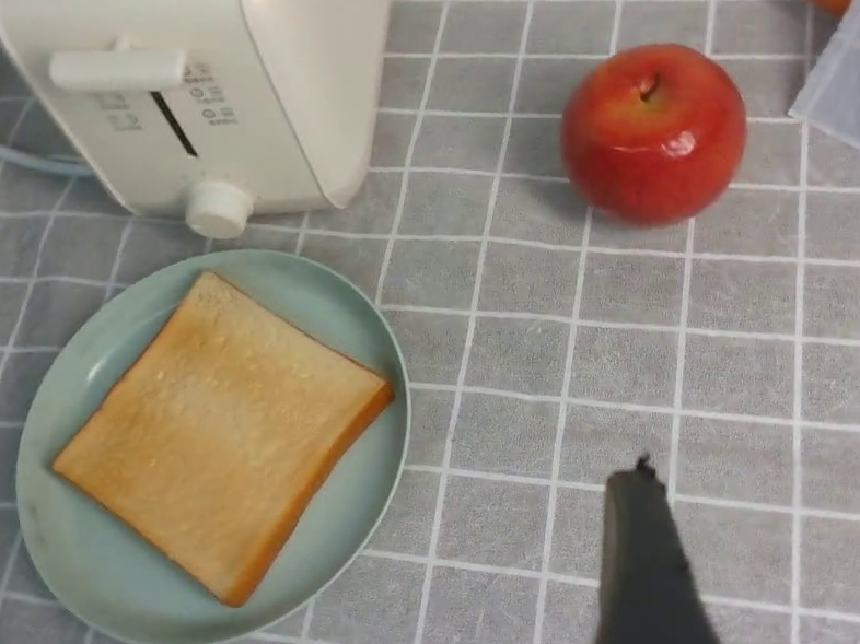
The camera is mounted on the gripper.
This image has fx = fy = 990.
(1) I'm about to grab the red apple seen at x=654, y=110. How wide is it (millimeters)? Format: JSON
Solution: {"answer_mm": 79}
